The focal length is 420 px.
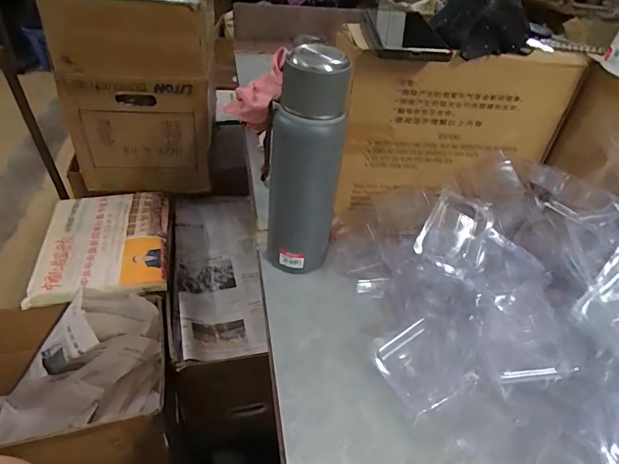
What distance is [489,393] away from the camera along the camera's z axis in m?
0.443

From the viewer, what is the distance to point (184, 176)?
1.171m

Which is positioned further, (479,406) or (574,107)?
(574,107)

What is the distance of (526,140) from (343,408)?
1.345 feet

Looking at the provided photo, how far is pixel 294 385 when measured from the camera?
0.433 metres

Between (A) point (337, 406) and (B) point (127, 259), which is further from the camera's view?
(B) point (127, 259)

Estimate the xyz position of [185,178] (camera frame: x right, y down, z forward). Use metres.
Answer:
(-0.354, -0.153, 1.182)

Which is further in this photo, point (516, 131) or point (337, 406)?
point (516, 131)

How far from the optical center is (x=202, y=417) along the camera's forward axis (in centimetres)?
99.2

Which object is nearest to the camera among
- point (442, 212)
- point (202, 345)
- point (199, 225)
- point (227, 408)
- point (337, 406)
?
point (337, 406)

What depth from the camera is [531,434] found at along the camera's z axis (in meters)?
0.412

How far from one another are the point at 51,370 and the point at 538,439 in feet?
3.010

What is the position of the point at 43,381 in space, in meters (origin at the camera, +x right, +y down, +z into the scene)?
(-0.609, 0.342, 0.950)

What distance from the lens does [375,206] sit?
0.609 metres

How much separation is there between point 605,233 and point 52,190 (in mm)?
2110

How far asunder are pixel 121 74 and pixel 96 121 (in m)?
0.141

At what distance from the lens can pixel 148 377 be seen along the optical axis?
3.538 ft

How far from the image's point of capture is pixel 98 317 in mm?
862

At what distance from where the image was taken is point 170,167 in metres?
1.143

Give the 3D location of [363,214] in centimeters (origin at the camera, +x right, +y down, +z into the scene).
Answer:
(8.0, -2.6, 61.5)

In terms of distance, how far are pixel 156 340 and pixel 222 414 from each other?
24.8 centimetres

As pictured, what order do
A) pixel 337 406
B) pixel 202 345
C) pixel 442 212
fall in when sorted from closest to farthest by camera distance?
1. pixel 337 406
2. pixel 442 212
3. pixel 202 345

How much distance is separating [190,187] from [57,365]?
562 millimetres
